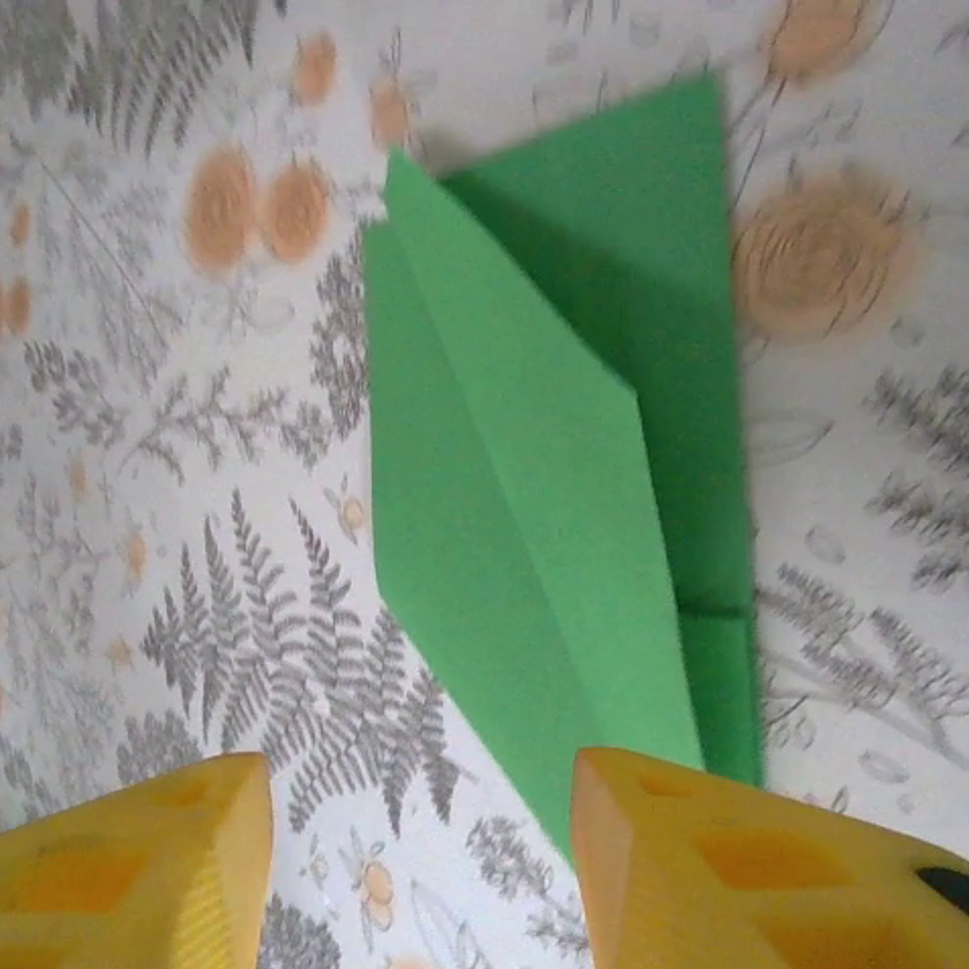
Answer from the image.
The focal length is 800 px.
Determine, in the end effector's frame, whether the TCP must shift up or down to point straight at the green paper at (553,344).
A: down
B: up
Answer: B
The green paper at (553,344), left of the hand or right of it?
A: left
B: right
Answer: B
